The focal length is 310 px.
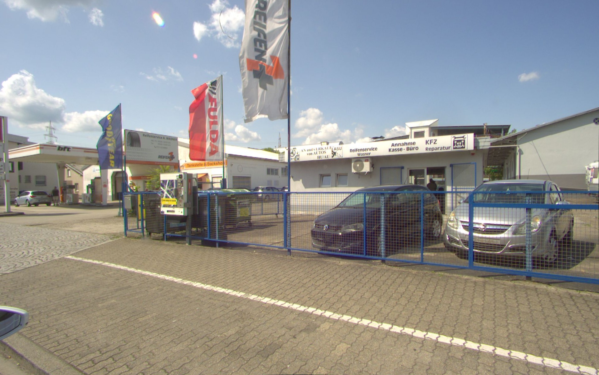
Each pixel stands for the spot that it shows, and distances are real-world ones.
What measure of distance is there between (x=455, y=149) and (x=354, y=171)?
445 centimetres

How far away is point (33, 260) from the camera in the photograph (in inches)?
259

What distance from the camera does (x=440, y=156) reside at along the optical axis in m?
13.3

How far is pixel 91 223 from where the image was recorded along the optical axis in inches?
525

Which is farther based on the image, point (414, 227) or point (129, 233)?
point (129, 233)

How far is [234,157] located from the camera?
3078 centimetres

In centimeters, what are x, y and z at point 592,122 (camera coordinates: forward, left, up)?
(2507, -2396, 554)

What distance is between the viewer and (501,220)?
518 centimetres

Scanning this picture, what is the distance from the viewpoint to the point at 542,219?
13.6 ft

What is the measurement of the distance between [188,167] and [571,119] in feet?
117

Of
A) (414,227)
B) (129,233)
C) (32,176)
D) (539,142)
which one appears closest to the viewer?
(414,227)

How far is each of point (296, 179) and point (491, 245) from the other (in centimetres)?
1254

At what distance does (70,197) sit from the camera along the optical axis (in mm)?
31143

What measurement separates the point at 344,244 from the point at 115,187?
1735 inches

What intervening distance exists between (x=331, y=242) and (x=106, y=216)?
15918 mm

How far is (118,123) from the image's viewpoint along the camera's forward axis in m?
17.2

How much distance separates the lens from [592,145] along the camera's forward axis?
25.1 metres

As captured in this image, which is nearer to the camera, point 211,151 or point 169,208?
point 169,208

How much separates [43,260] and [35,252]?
1.05 m

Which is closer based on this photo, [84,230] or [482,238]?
[482,238]

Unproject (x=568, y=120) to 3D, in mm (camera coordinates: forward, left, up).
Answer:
(25846, -22637, 5921)

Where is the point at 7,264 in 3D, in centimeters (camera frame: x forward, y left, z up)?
(630, 602, -140)

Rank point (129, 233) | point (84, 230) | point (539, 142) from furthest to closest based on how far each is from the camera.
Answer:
point (539, 142)
point (84, 230)
point (129, 233)
